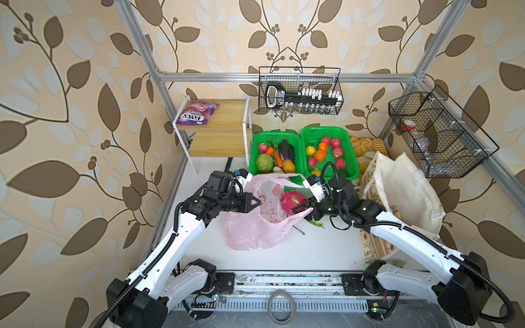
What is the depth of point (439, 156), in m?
0.757
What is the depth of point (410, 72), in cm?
92.5
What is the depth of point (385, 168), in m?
0.789
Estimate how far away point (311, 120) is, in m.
1.139
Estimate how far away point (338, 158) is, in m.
1.092
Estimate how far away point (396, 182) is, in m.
0.832
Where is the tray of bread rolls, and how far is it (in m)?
(364, 149), 1.124 m
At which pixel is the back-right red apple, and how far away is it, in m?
(335, 143), 1.153 m
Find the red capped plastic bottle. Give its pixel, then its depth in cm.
(410, 125), 81.7 cm
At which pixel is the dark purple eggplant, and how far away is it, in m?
(286, 151), 1.095 m
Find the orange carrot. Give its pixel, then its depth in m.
(270, 151), 1.139 m
